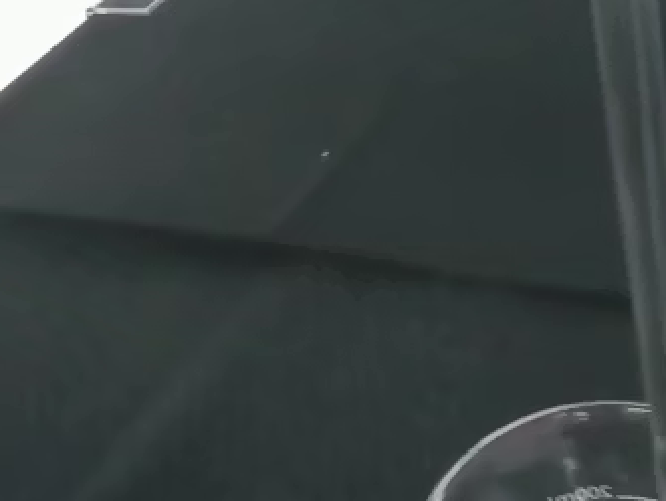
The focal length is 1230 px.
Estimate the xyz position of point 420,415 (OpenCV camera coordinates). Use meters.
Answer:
(0.028, 0.053, 0.396)

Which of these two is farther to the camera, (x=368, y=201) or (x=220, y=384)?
(x=368, y=201)

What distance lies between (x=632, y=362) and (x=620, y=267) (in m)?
0.050

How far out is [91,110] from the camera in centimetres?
63.1

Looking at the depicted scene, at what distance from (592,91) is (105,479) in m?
0.258

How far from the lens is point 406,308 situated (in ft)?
1.448

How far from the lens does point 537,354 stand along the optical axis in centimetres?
40.4

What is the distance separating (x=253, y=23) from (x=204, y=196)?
0.516 feet

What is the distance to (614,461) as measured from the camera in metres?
0.251

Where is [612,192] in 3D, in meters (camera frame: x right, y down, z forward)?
(0.104, -0.022, 0.458)

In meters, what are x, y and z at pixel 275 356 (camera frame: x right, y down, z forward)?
(-0.021, 0.038, 0.440)

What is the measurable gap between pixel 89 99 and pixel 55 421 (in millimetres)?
240

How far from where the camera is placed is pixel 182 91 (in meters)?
0.621

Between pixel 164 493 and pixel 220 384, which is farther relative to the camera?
pixel 220 384

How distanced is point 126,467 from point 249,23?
12.38 inches

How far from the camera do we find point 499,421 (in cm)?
38.4

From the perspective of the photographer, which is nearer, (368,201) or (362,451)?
(362,451)

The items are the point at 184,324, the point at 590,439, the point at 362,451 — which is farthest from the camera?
the point at 184,324

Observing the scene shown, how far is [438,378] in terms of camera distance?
1.336 ft

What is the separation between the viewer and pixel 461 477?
242mm

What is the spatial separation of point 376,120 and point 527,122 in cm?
7.1

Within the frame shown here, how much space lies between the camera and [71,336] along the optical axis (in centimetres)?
48.3

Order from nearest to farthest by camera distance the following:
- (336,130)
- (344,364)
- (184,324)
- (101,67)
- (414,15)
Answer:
(344,364) < (184,324) < (336,130) < (414,15) < (101,67)
